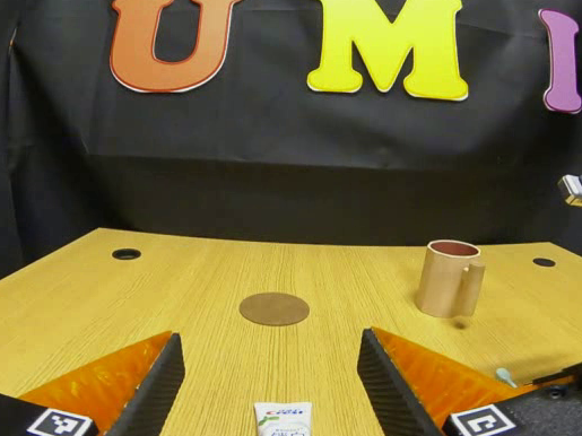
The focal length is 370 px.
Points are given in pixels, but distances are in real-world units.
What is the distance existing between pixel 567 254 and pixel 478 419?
84.2 centimetres

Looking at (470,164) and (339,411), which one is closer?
(339,411)

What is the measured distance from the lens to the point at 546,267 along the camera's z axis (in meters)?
0.599

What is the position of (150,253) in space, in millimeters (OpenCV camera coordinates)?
(-252, 76, 617)

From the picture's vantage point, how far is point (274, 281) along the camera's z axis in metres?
0.544

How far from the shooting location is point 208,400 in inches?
10.66

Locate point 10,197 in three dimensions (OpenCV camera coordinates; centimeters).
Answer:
(-63.0, -3.9, 63.7)

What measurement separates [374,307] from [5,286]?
52.7 cm

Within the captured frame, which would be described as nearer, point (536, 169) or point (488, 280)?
point (488, 280)

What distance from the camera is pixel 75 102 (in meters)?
0.622

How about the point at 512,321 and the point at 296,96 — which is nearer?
the point at 512,321

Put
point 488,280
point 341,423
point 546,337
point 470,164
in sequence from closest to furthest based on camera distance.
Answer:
point 341,423 < point 546,337 < point 488,280 < point 470,164

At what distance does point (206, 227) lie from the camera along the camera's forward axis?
720 mm

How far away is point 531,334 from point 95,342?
0.516m

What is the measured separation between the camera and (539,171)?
68.9 centimetres

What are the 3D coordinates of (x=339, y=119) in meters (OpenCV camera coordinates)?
(0.095, -0.214, 0.665)

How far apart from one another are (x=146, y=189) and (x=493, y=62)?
2.672 ft

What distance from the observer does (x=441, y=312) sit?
431mm

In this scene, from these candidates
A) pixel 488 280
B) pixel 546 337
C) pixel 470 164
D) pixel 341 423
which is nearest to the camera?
pixel 341 423

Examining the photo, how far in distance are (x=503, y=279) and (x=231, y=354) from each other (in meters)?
0.483

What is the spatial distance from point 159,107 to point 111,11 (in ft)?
0.990

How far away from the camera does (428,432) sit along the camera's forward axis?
7.6 centimetres

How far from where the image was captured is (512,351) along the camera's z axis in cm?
33.9
